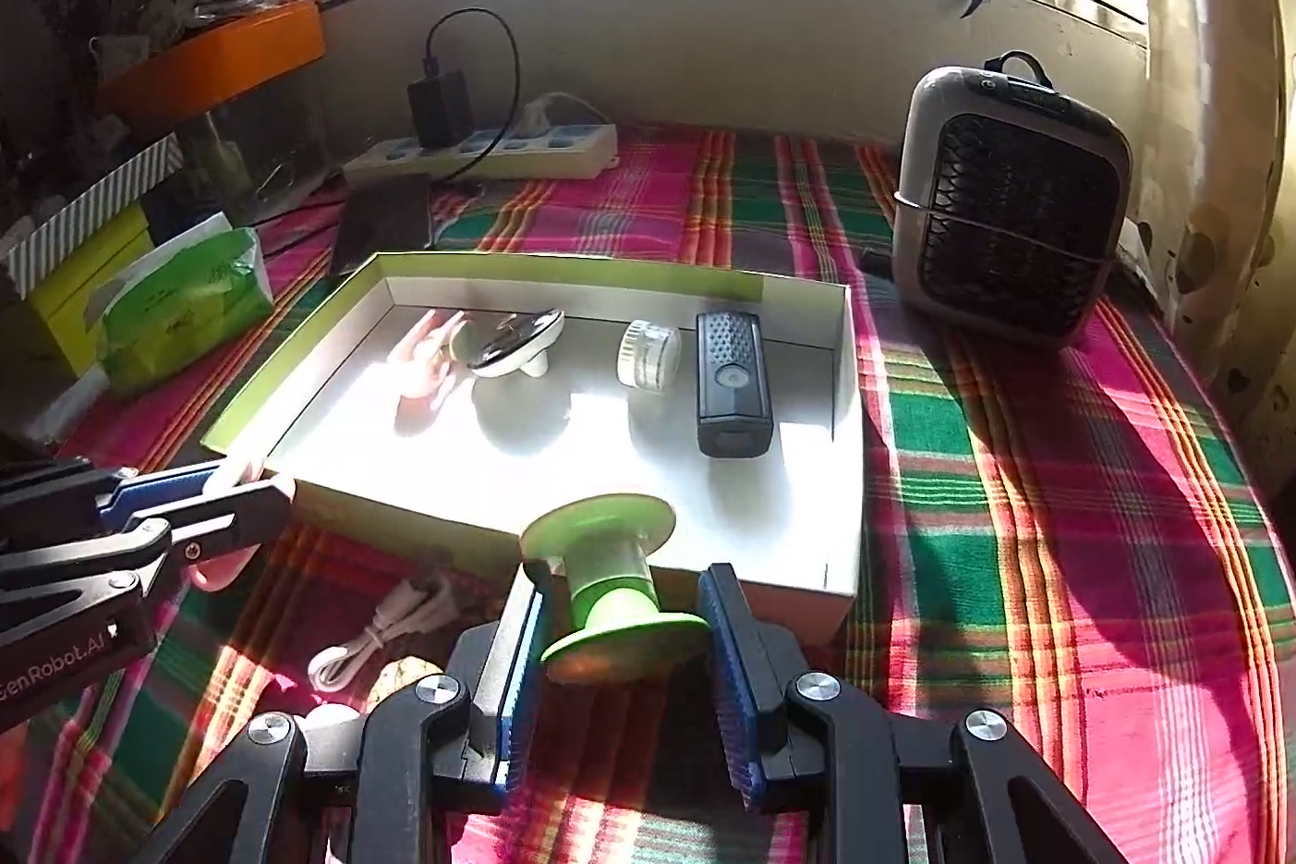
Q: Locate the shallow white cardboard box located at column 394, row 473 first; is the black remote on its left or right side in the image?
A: Right
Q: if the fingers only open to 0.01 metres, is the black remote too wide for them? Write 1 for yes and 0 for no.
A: 1
